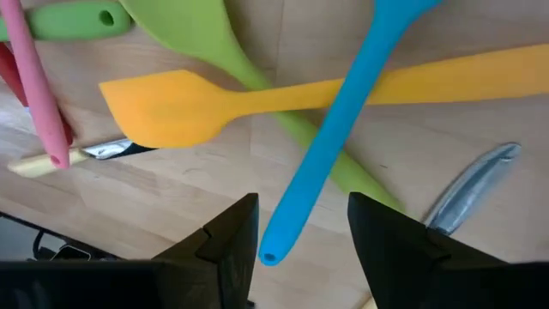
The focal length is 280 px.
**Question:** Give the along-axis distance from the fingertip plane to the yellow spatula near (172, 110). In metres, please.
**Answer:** About 0.040m

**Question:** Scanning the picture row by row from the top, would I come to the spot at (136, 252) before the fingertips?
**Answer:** No

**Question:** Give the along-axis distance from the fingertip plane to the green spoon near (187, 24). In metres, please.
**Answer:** About 0.037m

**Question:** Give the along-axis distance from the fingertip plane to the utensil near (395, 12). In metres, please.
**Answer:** About 0.008m

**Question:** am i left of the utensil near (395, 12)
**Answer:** Yes

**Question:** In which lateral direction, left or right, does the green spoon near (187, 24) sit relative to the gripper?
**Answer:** Left

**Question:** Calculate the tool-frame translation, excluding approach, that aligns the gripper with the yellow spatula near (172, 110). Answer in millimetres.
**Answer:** 61mm left and 29mm up

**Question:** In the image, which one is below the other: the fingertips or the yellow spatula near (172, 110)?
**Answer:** The fingertips

